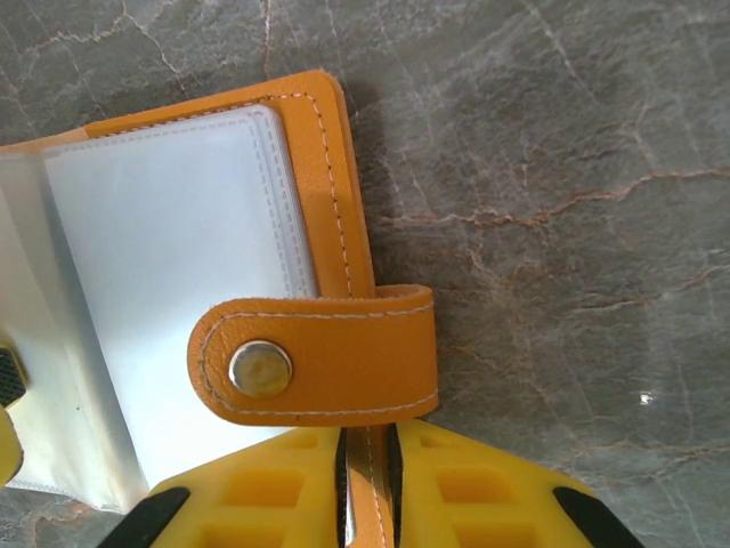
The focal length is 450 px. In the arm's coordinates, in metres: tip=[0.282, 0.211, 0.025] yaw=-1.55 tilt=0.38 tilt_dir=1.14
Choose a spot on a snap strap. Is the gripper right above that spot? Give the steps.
Snap strap: at (314, 356)
Spot straight below the gripper: (371, 438)
Error right in the picture ~ -0.001 m
Error up in the picture ~ 0.029 m
Picture right, in the arm's axes = (cos(yaw), sin(yaw)) = (cos(-1.55), sin(-1.55)) = (0.021, -1.000)
Picture up, in the arm's axes = (-sin(yaw), cos(yaw)) = (1.000, 0.021)
Move = error right * picture right + error up * picture up = -0.001 * (0.021, -1.000) + 0.029 * (1.000, 0.021) = (0.029, 0.002) m
Goal = tip + move = (0.282, 0.211) + (0.029, 0.002) = (0.311, 0.213) m
Length of the move = sqrt(0.029**2 + 0.002**2) = 0.029 m
Lined up (within 0.02 m)? 0.029 >= 0.02, so no
